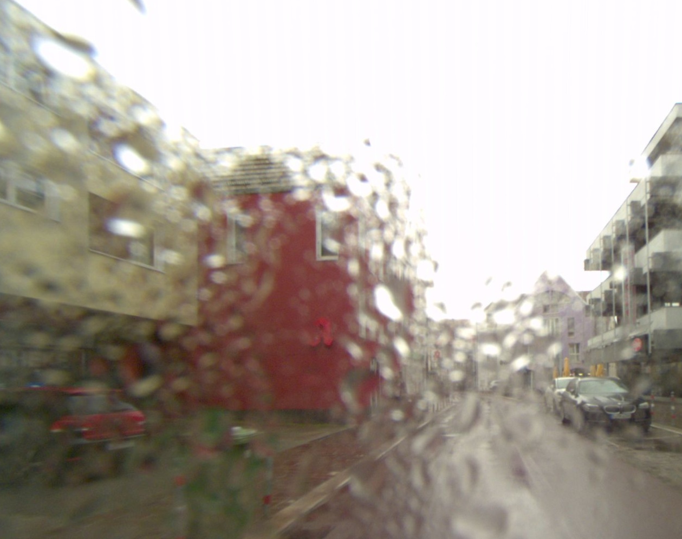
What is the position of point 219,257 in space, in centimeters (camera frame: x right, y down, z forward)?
(-407, -29, 2031)

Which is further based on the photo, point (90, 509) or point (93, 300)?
point (93, 300)

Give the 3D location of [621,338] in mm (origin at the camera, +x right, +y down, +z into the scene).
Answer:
(15319, 3371, 24293)

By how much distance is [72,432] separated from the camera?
858 centimetres

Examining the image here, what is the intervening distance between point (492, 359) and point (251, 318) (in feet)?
199

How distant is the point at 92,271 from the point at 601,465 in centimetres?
1448

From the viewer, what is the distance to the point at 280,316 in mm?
18970

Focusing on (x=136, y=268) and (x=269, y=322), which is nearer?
(x=136, y=268)

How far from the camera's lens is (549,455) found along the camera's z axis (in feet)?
28.8

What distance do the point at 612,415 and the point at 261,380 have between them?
40.8ft

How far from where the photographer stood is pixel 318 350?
18.2m

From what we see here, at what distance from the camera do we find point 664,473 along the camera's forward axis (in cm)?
632

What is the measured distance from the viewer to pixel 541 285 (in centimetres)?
5346

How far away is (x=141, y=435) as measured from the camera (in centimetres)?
957

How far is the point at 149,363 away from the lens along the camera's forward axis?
65.8 ft

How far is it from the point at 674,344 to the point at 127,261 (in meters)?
20.8

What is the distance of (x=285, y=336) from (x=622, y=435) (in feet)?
39.5

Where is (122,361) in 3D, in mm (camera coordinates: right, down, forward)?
(-7540, 3495, 20418)

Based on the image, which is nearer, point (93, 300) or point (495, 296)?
point (93, 300)

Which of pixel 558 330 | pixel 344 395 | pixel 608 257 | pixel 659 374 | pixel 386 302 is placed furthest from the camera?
pixel 558 330

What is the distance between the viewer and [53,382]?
1486 cm

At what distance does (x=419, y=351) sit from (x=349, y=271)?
1203 cm

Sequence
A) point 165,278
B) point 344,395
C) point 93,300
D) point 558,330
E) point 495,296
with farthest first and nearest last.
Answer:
1. point 495,296
2. point 558,330
3. point 165,278
4. point 344,395
5. point 93,300
